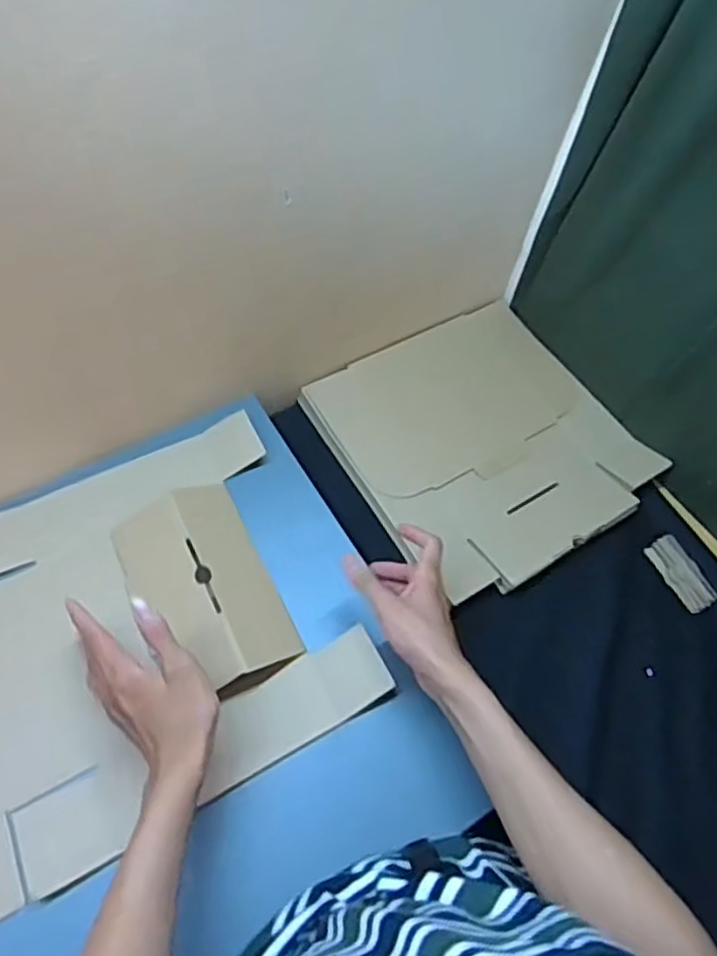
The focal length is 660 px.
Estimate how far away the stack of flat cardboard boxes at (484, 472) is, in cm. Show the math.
Opposite edges: (414, 334), (566, 554)
Actual size ~ 34.5 cm
Size in the image = sqrt((566 - 414)**2 + (554 - 334)**2) = 267 px
Distance = focal length * actual size / size in the image = 660 * 34.5 / 267 = 85.3 cm
